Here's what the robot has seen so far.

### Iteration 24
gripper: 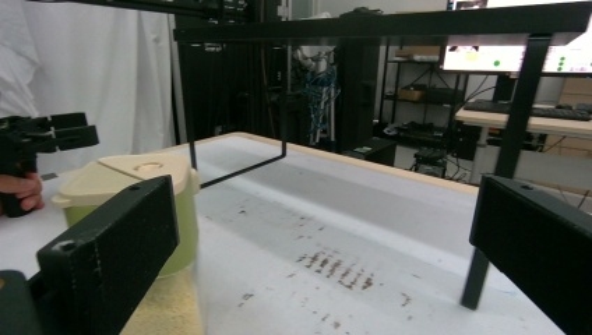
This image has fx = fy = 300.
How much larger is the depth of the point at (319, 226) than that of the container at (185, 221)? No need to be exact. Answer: 183mm
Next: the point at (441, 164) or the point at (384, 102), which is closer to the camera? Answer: The point at (441, 164)

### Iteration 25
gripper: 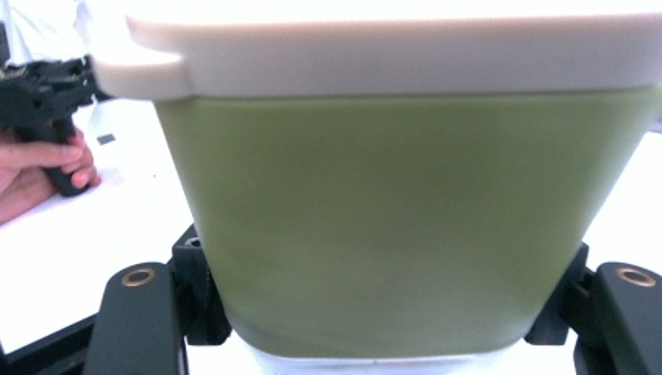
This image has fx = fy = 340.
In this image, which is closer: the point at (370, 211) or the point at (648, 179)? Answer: The point at (370, 211)
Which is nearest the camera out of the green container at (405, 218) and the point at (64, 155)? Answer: The green container at (405, 218)
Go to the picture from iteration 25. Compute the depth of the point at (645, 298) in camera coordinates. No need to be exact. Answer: 62mm
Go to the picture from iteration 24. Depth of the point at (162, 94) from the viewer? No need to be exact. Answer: 1789mm
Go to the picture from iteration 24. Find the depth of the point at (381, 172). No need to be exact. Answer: 518mm
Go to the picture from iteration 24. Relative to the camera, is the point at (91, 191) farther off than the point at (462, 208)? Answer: No
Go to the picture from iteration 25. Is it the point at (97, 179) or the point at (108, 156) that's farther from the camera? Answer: The point at (108, 156)
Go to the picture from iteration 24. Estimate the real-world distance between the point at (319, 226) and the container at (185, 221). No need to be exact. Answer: 208mm
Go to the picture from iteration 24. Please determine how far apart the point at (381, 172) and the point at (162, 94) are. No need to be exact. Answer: 1637mm
